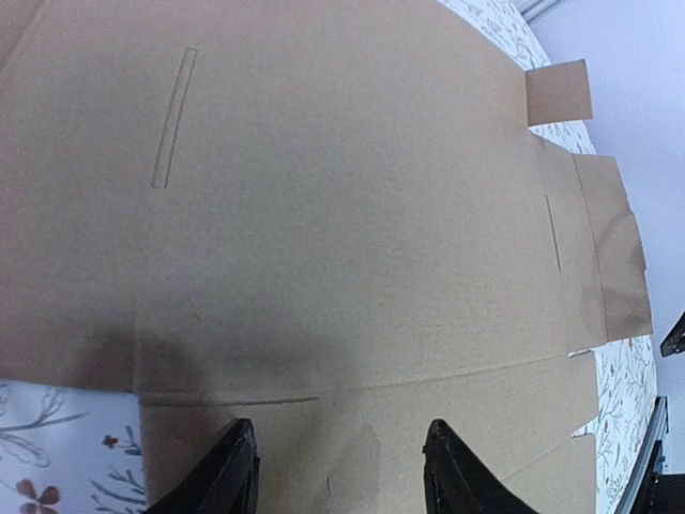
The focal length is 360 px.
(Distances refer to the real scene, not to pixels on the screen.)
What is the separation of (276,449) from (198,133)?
10.6 centimetres

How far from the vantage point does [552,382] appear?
0.195m

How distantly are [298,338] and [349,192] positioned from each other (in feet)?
0.200

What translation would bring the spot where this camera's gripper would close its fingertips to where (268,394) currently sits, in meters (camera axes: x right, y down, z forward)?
(-0.022, -0.009, 0.012)

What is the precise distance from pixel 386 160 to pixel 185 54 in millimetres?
97

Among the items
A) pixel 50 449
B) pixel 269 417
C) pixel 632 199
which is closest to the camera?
pixel 50 449

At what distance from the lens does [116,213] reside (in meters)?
0.093

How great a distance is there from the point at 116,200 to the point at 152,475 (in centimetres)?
8.0

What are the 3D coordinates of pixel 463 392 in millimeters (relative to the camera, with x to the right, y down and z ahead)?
(56, 64, 149)

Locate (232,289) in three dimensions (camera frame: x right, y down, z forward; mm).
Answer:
(-33, 12, 108)

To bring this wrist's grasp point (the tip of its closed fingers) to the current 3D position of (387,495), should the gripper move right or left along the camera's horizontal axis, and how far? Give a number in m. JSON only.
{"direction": "right", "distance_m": 0.018}

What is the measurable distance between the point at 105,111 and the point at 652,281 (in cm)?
68.8

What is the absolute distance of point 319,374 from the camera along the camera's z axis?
116mm

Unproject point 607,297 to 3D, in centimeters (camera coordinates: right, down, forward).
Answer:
(24.7, 4.3, 27.3)

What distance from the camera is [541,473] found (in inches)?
6.69

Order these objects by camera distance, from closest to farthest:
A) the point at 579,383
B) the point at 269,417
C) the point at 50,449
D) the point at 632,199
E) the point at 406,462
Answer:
the point at 50,449 → the point at 269,417 → the point at 406,462 → the point at 579,383 → the point at 632,199

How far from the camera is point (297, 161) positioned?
133mm

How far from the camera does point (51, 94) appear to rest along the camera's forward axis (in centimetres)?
8.8

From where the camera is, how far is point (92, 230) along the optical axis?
0.089 m

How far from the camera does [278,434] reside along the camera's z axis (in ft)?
0.336

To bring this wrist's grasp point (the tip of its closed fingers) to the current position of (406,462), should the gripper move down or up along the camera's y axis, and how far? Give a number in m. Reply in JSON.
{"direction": "down", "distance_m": 0.029}

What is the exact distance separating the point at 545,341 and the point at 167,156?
224 millimetres

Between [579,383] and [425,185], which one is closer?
[425,185]

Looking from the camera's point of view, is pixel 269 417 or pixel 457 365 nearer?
pixel 269 417

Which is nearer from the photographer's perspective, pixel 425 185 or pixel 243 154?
pixel 243 154

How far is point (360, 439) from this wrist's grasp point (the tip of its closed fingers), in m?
0.028

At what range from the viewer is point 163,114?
0.108m
